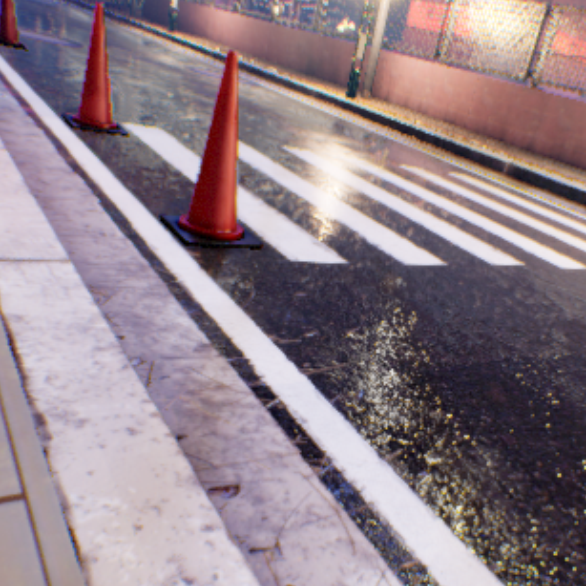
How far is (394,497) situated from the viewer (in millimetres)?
1491

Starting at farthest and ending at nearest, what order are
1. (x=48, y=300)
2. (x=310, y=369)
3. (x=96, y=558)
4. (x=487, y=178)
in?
(x=487, y=178) → (x=310, y=369) → (x=48, y=300) → (x=96, y=558)

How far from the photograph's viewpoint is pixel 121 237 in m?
2.92

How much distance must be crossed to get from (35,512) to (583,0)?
39.1 meters

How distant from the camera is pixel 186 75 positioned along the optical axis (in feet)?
37.3

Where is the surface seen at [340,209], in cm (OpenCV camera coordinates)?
(37, -57, 442)

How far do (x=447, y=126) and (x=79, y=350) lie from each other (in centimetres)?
1145

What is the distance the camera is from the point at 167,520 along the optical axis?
1026 mm

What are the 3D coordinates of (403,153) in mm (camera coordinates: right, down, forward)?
(1531, -1825, 8270)

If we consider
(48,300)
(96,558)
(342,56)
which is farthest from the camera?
(342,56)

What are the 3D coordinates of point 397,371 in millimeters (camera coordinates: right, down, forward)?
(390, 289, 2170)

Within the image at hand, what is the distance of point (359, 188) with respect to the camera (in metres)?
5.31

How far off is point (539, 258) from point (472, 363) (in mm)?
2287

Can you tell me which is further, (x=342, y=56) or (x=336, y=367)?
(x=342, y=56)

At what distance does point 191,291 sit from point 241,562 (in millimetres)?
1646

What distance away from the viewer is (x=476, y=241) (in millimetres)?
4375

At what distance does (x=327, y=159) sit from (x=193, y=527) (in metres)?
5.63

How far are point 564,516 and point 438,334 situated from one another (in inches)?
44.7

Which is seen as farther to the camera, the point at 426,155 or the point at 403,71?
the point at 403,71

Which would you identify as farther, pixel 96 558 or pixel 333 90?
pixel 333 90

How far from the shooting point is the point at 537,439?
1870 mm

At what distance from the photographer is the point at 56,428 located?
122cm

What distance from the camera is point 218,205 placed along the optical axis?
3108 millimetres
